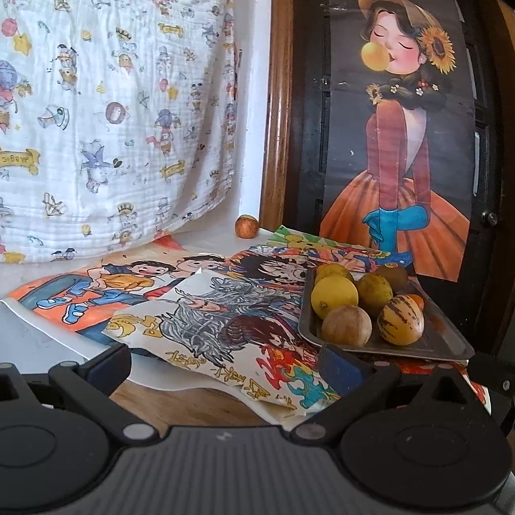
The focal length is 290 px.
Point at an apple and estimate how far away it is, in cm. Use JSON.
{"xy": [247, 227], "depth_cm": 78.2}
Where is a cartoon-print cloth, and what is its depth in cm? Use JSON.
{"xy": [64, 129], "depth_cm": 29.0}
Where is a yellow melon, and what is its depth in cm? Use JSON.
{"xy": [401, 321], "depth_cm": 24.7}
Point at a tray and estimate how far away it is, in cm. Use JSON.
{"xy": [441, 342], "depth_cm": 26.6}
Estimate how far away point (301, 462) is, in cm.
4.9
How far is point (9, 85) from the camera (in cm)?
20.3
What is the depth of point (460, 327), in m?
0.882
